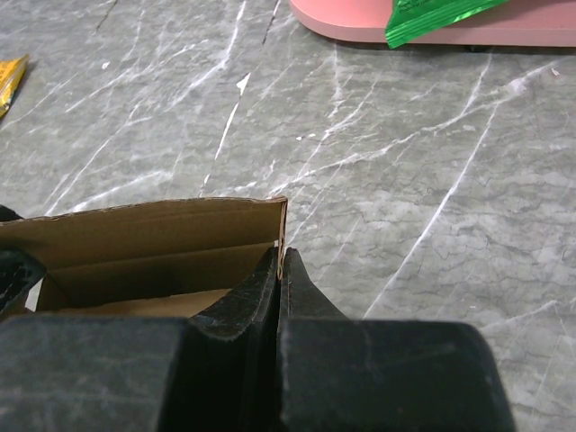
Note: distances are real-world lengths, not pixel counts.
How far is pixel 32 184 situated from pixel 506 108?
1.392 ft

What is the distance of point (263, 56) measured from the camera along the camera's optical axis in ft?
1.140

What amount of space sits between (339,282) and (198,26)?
32.5 cm

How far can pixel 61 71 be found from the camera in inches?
15.97

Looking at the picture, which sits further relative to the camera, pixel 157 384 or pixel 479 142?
pixel 479 142

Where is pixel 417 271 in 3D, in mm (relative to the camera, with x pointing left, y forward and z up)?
(-81, 233, -38)

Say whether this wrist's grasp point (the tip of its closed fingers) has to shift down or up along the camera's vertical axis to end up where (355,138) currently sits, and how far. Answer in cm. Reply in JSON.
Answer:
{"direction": "up", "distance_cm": 8.0}

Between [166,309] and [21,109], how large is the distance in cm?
36.5

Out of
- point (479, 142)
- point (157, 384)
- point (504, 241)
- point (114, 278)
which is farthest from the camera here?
point (479, 142)

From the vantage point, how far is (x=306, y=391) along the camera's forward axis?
0.098ft

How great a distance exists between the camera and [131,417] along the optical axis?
2.9 centimetres

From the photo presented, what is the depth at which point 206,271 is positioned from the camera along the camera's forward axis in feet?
0.564

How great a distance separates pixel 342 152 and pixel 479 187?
10.3 centimetres

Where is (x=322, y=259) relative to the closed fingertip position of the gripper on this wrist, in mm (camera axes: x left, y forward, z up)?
(-25, 100, -13)

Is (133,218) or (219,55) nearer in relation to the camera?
(133,218)

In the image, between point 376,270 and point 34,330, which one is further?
point 376,270

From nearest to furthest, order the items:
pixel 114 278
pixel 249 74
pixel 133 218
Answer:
pixel 133 218, pixel 114 278, pixel 249 74

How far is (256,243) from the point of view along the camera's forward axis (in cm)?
16.0

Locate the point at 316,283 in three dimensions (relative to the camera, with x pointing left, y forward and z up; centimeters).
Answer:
(-1.5, 24.3, -4.7)

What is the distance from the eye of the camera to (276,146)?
0.978 ft

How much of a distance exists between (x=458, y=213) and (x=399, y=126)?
8.5 cm

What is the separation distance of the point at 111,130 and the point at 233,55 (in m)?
0.143

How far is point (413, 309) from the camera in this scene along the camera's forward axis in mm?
223

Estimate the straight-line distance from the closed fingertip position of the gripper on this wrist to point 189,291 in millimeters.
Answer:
61

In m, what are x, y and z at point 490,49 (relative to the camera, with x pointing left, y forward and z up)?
(-0.166, 0.295, 0.139)

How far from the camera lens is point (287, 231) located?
10.37 inches

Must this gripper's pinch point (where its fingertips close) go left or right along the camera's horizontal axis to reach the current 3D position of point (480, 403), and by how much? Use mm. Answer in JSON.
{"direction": "right", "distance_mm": 21}
